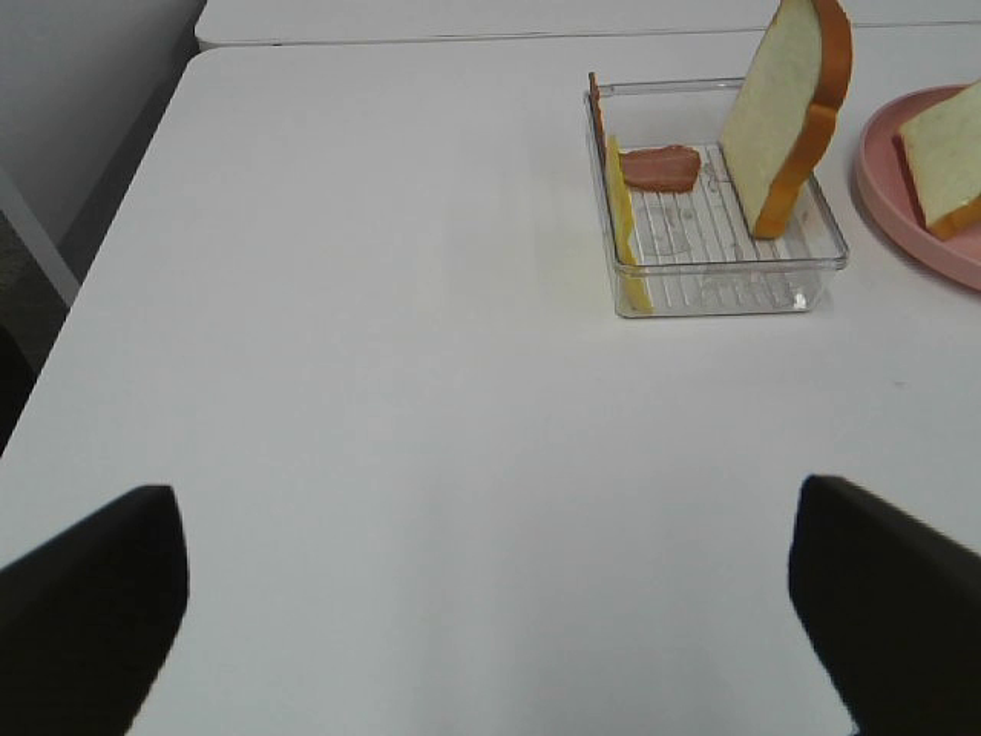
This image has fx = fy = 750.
[request] Question for the scene: gripper goes 20 centimetres ahead in its facing direction — is the bread slice at pixel (777, 129) still beyond it?
[reply] Yes.
[request] left/right + up/down from the gripper axis to the bread slice at pixel (777, 129)
(Unit: cm)
[reply] 18.7 centimetres to the right and 2.3 centimetres up, then it's aligned.
